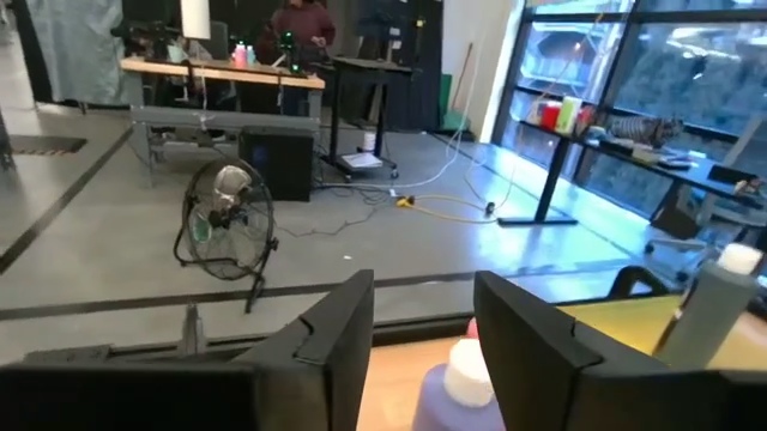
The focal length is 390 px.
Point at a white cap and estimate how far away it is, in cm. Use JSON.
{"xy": [467, 377], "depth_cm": 19.8}
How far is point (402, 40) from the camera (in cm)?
319.0
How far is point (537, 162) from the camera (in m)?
4.668
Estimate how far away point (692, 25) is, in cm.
323.5
